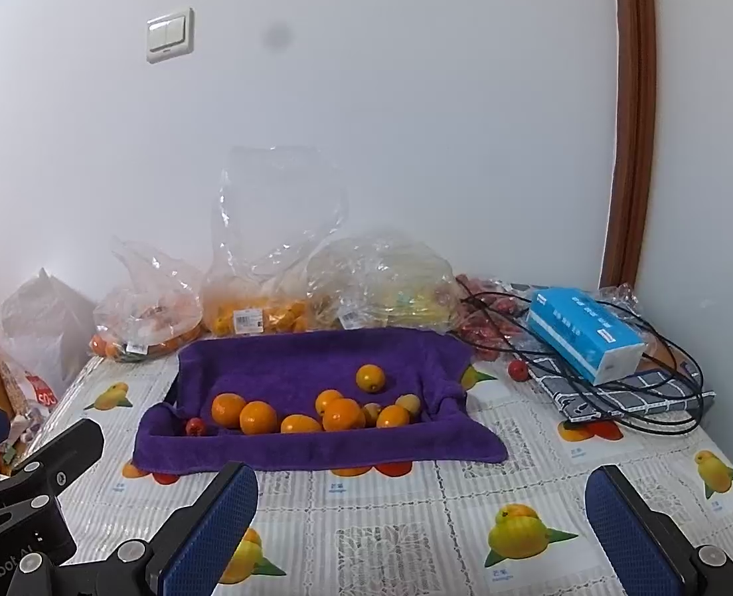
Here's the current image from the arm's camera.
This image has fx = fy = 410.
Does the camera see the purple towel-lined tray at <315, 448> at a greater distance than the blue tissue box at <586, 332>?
nope

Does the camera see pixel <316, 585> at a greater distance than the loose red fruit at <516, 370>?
nope

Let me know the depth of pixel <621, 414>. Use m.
0.383 m

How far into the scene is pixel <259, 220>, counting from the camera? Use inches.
20.2 in

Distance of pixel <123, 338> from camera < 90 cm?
yep

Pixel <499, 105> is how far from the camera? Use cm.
60.6 cm

